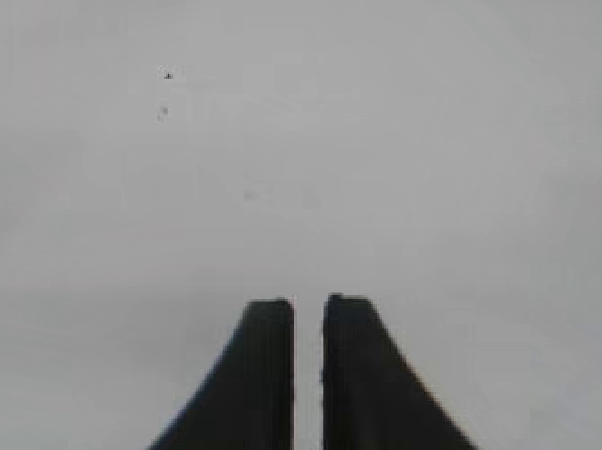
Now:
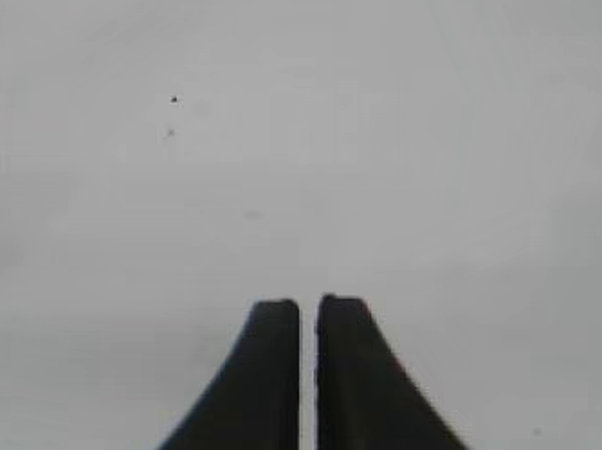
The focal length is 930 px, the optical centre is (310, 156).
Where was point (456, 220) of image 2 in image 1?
[454, 200]
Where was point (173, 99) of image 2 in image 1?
[167, 76]
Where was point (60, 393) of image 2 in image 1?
[51, 374]
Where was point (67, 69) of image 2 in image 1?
[58, 43]
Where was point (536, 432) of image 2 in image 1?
[532, 416]
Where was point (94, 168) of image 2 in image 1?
[85, 145]
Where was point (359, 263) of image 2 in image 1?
[355, 244]
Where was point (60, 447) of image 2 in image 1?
[51, 429]
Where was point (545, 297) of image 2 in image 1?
[542, 280]
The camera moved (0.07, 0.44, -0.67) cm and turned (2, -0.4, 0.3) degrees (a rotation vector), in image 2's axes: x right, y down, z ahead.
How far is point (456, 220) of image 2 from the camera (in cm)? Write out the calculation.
Match in image 1: (454, 200)
Lens distortion: small
Corrected for the turn = (454, 200) rotated by (-2, 0.4, -0.3) degrees = (461, 232)
Shift in y = 232 - 220 = 12 px
Pixels from centre = 232 - 156 = 76 px
Depth = (focal length × move down - pixels from centre × move ahead) / shift = (930 × 0.44 - 76 × (-0.67)) / 12 = (409.2 - (-50.92)) / 12 = 460.12 / 12 = 38.3 cm
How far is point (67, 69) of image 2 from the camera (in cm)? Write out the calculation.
Match in image 1: (58, 43)
Lens distortion: small
Corrected for the turn = (58, 43) rotated by (-2, 0.4, -0.3) degrees = (65, 77)
Shift in y = 77 - 69 = 8 px, too small to triangulate
Depth ≈ 42.1 cm
